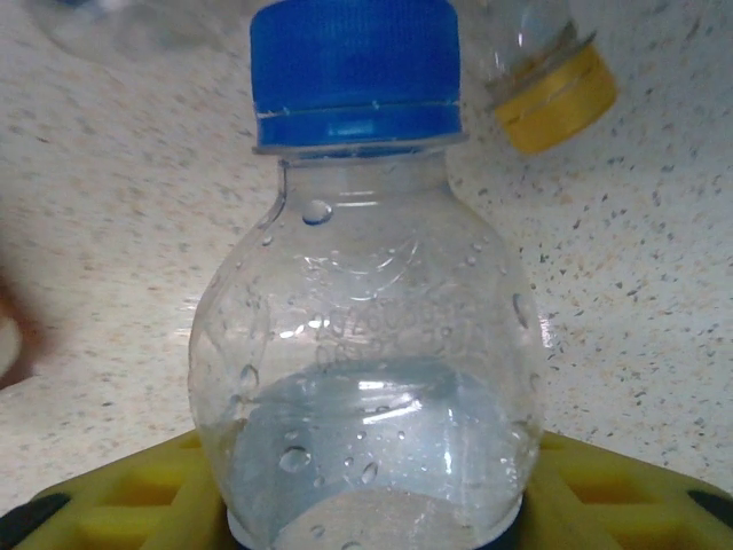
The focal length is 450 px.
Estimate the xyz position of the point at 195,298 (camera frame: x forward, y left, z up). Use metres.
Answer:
(0.195, 0.075, -0.008)

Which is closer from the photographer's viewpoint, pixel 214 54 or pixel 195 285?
pixel 214 54

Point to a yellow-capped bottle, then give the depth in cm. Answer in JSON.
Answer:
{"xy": [556, 80], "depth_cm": 11.1}

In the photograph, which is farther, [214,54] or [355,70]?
[214,54]

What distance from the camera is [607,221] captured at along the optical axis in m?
0.162

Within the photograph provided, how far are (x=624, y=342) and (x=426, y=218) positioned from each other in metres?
0.145

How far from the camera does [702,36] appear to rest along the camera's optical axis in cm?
14.0

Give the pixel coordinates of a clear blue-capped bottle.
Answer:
(355, 344)

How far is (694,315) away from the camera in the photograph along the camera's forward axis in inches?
6.66

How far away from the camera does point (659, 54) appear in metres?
0.143

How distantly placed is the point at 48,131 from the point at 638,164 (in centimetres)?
22.4

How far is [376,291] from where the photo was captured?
0.214ft

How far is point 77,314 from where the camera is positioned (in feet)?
0.676

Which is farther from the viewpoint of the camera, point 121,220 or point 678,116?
point 121,220

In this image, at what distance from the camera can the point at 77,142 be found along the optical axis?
178 millimetres

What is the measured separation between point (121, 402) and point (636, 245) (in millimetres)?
239

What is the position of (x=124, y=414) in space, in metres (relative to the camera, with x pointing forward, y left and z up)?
(0.222, 0.122, -0.067)

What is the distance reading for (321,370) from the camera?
2.46 inches

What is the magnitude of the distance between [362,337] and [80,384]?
0.215 m
